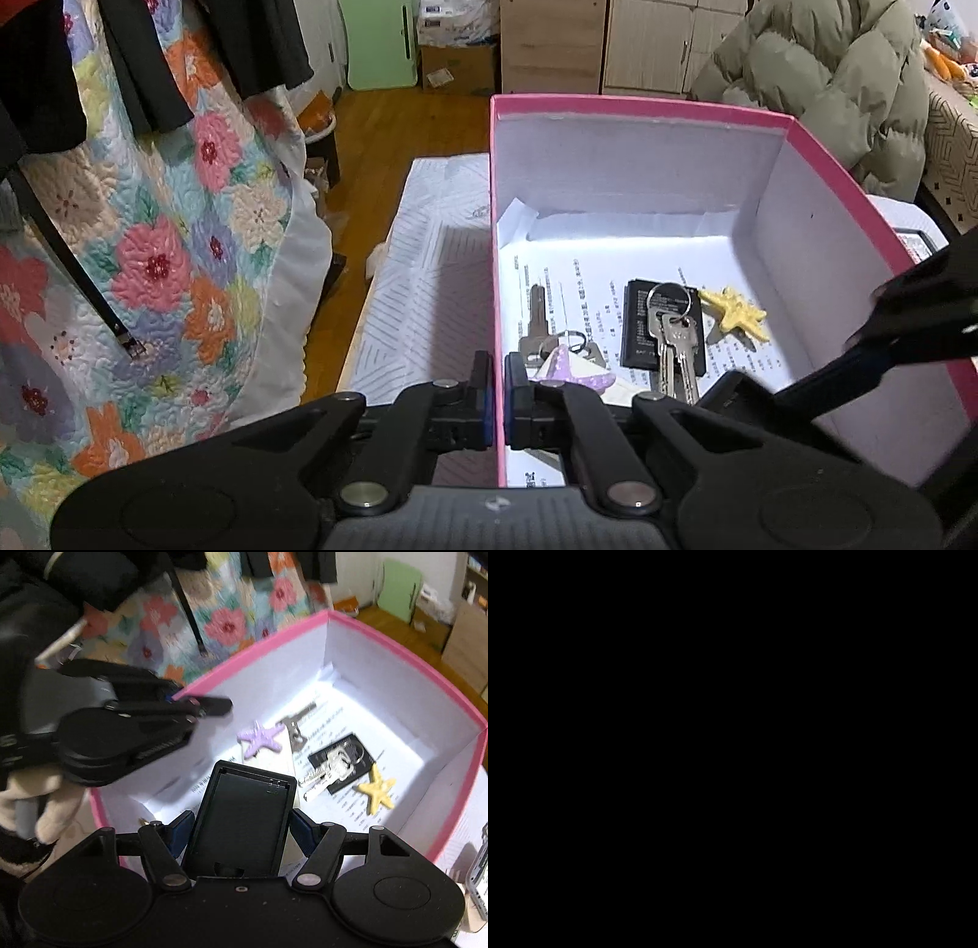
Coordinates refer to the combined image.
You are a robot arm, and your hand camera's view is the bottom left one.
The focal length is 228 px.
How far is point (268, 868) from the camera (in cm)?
11.5
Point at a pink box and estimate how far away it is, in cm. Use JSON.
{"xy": [406, 653], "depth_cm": 14.7}
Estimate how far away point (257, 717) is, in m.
0.257
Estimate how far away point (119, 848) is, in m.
0.080
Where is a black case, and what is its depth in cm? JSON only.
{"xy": [244, 820], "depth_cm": 12.8}
